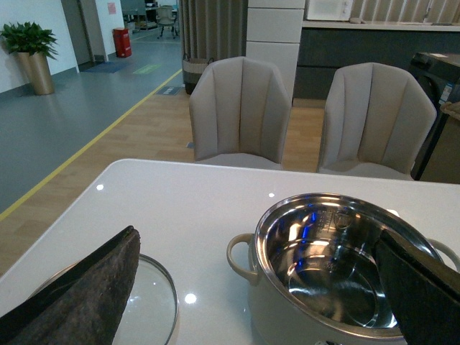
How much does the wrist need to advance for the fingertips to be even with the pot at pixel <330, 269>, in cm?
25.0
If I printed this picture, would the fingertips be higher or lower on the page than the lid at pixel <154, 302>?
higher
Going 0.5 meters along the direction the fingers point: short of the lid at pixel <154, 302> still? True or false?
false
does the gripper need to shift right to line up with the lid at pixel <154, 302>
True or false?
false
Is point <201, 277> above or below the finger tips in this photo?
below
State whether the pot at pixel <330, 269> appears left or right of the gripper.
right
